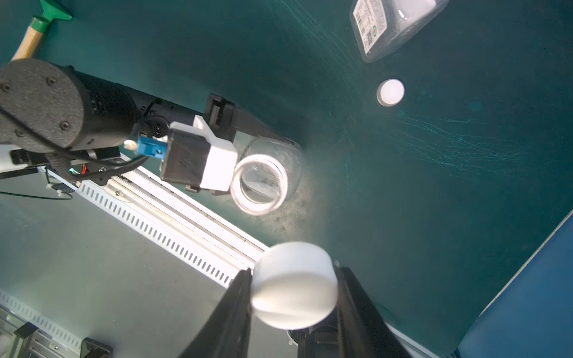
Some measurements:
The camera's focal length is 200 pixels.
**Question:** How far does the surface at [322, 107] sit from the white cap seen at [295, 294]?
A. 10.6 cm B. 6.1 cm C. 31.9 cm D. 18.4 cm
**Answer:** C

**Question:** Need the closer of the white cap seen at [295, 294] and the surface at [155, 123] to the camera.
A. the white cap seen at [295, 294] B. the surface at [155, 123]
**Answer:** A

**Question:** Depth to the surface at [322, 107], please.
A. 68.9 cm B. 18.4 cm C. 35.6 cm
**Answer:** C

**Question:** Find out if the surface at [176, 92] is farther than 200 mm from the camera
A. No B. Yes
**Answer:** B

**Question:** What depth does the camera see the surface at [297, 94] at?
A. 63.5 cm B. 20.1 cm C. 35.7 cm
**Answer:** C

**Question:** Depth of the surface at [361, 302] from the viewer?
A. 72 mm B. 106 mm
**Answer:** A

